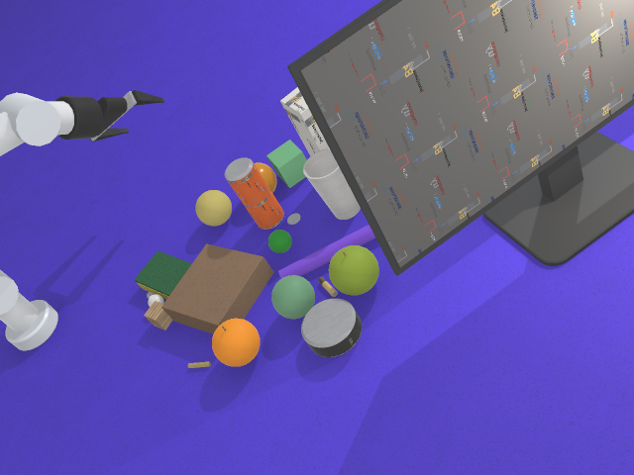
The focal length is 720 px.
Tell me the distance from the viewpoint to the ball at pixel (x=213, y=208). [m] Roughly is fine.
1.3 meters, roughly.
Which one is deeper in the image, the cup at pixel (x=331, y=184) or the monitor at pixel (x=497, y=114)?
The more distant is the cup.
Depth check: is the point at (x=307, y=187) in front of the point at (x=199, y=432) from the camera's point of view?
no
